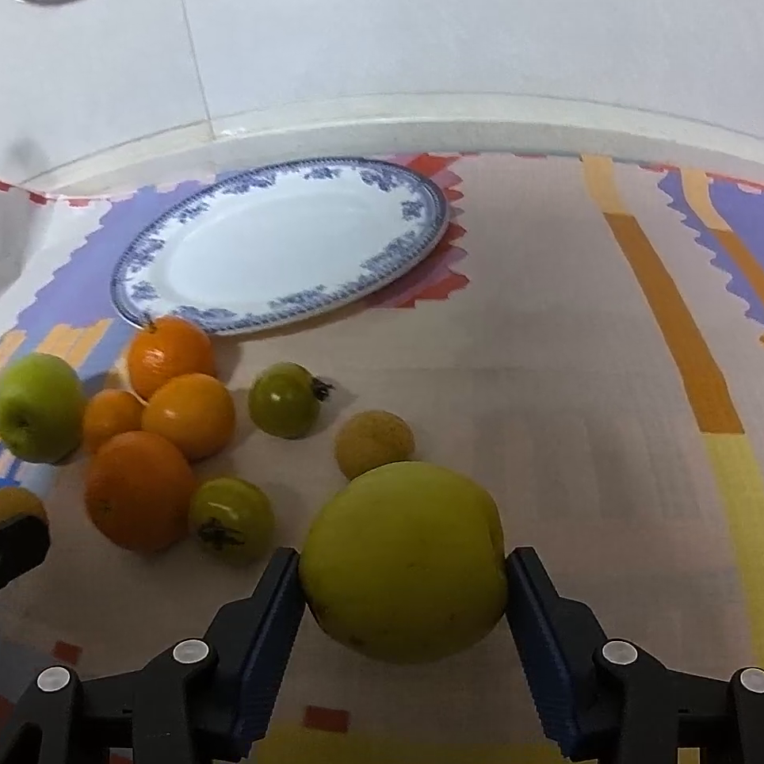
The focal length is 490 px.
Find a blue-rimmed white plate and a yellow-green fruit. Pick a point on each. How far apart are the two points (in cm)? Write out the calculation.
Blue-rimmed white plate: at (267, 247), depth ≈ 28.4 cm
Yellow-green fruit: at (403, 580), depth ≈ 9.0 cm
Offset in the image plane ≈ 16.6 cm
Depth offset = 28.4 − 9.0 = 19.4 cm
Distance = √(offset in the image plane² + depth offset²) = √(16.6² + 19.4²) = 25.5 cm
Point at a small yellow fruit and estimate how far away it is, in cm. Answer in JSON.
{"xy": [11, 502], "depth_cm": 12.1}
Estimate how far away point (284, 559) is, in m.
0.102
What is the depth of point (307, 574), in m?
0.100
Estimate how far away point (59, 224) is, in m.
0.360
